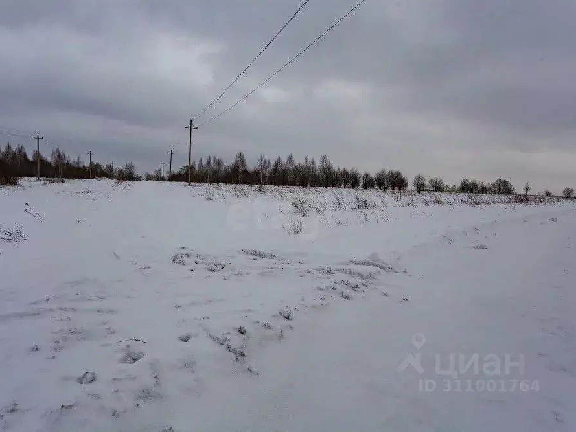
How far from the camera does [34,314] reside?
10.2ft

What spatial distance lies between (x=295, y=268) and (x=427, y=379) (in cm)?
281

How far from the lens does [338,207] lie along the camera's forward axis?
12995 mm

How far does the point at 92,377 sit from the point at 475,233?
983 centimetres

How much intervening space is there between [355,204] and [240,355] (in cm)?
1251

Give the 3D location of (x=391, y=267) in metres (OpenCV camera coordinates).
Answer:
(1.92, 0.95, 5.67)

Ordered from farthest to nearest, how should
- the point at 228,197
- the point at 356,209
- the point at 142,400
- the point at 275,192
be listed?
the point at 275,192
the point at 228,197
the point at 356,209
the point at 142,400

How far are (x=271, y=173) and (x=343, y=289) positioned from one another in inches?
2731

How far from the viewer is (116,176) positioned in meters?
77.4

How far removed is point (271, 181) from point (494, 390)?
66622mm

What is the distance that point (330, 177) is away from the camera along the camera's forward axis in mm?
72142

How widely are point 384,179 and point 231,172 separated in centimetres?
3875

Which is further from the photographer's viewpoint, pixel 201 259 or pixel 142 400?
pixel 201 259

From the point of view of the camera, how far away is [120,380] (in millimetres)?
2294

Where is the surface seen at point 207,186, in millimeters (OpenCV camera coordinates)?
(-6476, -2346, 24049)

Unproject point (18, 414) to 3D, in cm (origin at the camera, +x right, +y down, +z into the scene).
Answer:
(-172, 127, 190)

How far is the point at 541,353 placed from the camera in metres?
3.24

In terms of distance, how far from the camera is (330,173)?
73.3 m

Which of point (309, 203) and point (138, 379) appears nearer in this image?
point (138, 379)

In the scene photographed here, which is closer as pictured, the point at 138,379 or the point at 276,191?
the point at 138,379

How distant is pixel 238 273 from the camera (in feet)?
16.1

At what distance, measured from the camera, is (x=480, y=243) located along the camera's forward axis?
7855 millimetres

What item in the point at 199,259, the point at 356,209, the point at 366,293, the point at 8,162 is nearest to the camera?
the point at 366,293
